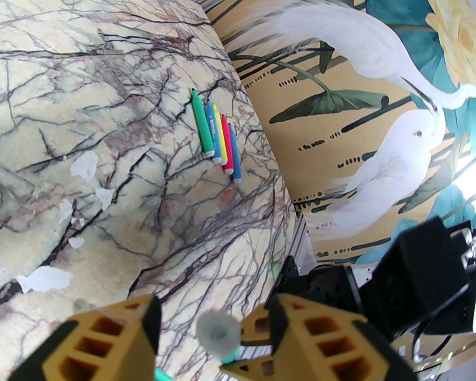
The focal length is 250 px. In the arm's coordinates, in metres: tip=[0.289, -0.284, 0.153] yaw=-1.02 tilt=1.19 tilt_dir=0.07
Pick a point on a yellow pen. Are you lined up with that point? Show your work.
Yellow pen: pixel (214, 106)
Where the gripper would land if lowered straight down: (75, 289)
Gap right in the picture ≈ 0.175 m
Gap up in the picture ≈ 0.325 m
Picture right, in the arm's axes = (cos(yaw), sin(yaw)) = (cos(-1.02), sin(-1.02)) = (0.523, -0.852)
Picture up, in the arm's axes = (-sin(yaw), cos(yaw)) = (0.852, 0.523)
Move = gap right × picture right + gap up × picture up = 0.175 × (0.523, -0.852) + 0.325 × (0.852, 0.523) = (0.368, 0.021) m
New position = tip + move = (0.289, -0.284) + (0.368, 0.021) = (0.657, -0.263) m
Distance to move = √(0.368² + 0.021²) = 0.369 m
Lined up (within 0.02 m)? 0.369 ≥ 0.02, so no
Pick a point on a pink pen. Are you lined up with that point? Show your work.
Pink pen: pixel (228, 167)
Where the gripper would land if lowered straight down: (75, 289)
Gap right in the picture ≈ 0.216 m
Gap up in the picture ≈ 0.216 m
Picture right, in the arm's axes = (cos(yaw), sin(yaw)) = (cos(-1.02), sin(-1.02)) = (0.523, -0.852)
Picture up, in the arm's axes = (-sin(yaw), cos(yaw)) = (0.852, 0.523)
Move = gap right × picture right + gap up × picture up = 0.216 × (0.523, -0.852) + 0.216 × (0.852, 0.523) = (0.297, -0.071) m
New position = tip + move = (0.289, -0.284) + (0.297, -0.071) = (0.586, -0.355) m
Distance to move = √(0.297² + (-0.071)²) = 0.305 m
Lined up (within 0.02 m)? 0.305 ≥ 0.02, so no
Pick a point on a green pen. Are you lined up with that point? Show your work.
Green pen: pixel (199, 111)
Where the gripper would land if lowered straight down: (75, 289)
Gap right in the picture ≈ 0.137 m
Gap up in the picture ≈ 0.283 m
Picture right, in the arm's axes = (cos(yaw), sin(yaw)) = (cos(-1.02), sin(-1.02)) = (0.523, -0.852)
Picture up, in the arm's axes = (-sin(yaw), cos(yaw)) = (0.852, 0.523)
Move = gap right × picture right + gap up × picture up = 0.137 × (0.523, -0.852) + 0.283 × (0.852, 0.523) = (0.313, 0.031) m
New position = tip + move = (0.289, -0.284) + (0.313, 0.031) = (0.602, -0.253) m
Distance to move = √(0.313² + 0.031²) = 0.315 m
Lined up (within 0.02 m)? 0.315 ≥ 0.02, so no
